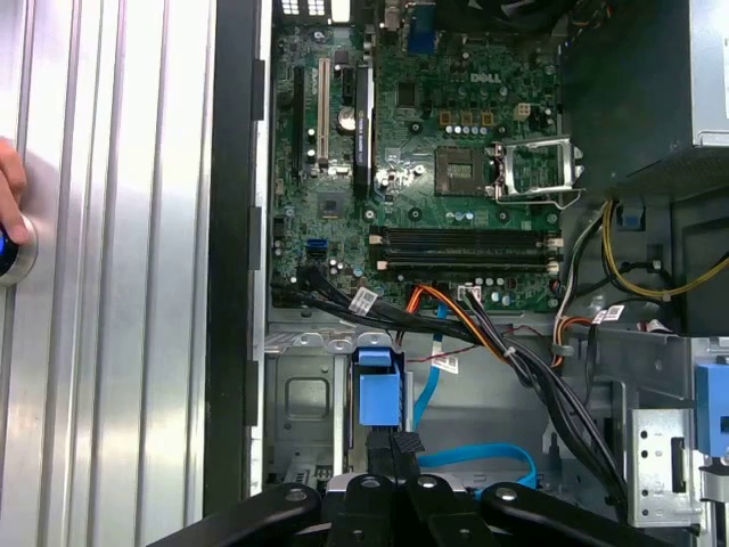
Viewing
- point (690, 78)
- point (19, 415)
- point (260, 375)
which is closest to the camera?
point (260, 375)

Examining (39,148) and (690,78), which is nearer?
(690,78)

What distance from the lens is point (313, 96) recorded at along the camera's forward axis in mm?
387

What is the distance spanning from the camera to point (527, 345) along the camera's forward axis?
0.39 metres

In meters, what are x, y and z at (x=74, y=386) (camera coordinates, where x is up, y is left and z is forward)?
(-0.094, 0.249, 0.387)

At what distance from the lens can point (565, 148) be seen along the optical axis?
0.37 meters

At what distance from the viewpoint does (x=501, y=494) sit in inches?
4.31

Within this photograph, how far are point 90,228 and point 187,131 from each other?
0.12 meters

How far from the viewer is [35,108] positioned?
40.1 centimetres

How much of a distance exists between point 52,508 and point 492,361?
15.71 inches

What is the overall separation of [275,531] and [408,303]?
28.1cm

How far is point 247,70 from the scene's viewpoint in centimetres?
22.6

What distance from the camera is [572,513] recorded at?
0.10 m

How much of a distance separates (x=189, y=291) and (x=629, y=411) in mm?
339

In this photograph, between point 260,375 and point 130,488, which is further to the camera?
point 130,488

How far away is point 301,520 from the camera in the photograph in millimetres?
102

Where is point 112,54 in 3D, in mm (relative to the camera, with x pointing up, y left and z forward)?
(204, 227, 406)

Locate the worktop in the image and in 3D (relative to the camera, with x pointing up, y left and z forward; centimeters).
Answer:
[125,284], at (-0.5, 20.7, 39.5)
